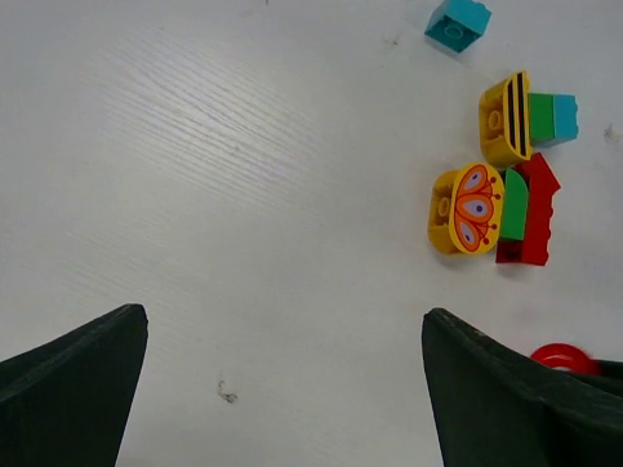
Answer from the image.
the point at 516,416 observed depth (cm)	8.4
depth of the point at 196,272 (cm)	32.8
distance from the point at 461,272 to the point at 359,350 (cm)	9.5
the point at 159,41 to the point at 196,272 dist (cm)	15.4
